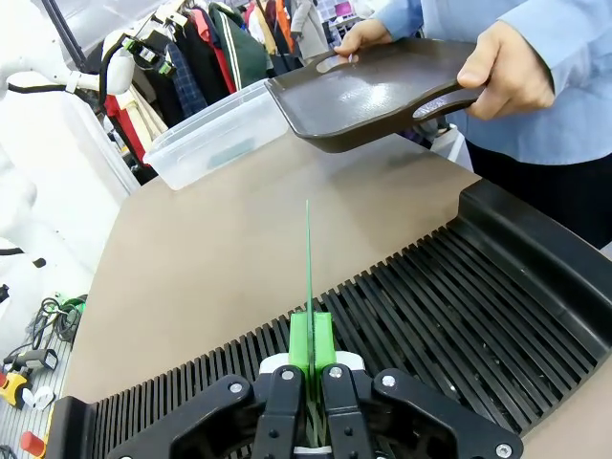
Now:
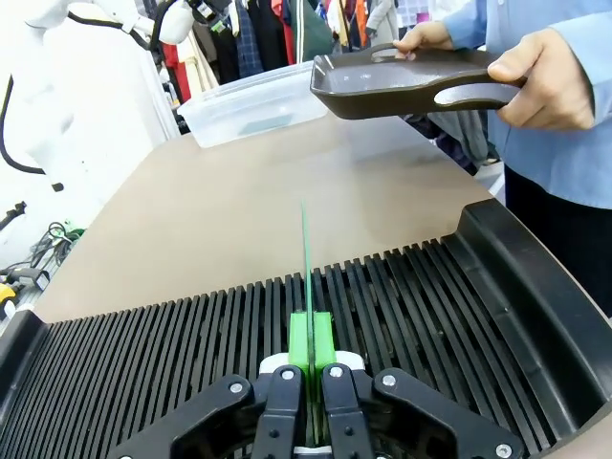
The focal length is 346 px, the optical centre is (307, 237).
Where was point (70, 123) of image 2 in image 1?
[35, 196]
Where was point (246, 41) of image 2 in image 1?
[181, 74]
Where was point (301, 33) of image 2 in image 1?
[234, 54]
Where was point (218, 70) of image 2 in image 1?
[160, 108]
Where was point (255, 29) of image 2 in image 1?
[188, 59]
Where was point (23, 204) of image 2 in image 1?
[5, 287]
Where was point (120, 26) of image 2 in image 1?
[64, 87]
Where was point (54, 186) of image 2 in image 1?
[36, 263]
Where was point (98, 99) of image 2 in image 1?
[50, 165]
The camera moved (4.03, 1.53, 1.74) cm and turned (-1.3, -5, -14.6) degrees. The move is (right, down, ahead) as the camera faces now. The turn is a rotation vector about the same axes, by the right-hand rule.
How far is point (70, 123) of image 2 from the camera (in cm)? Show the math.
Match in image 1: (35, 196)
Lens distortion: too large to triangulate
Depth by eye ≈ 77.3 cm
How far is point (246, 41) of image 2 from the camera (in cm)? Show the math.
Match in image 1: (181, 74)
Lens distortion: too large to triangulate
Depth by eye ≈ 158.6 cm
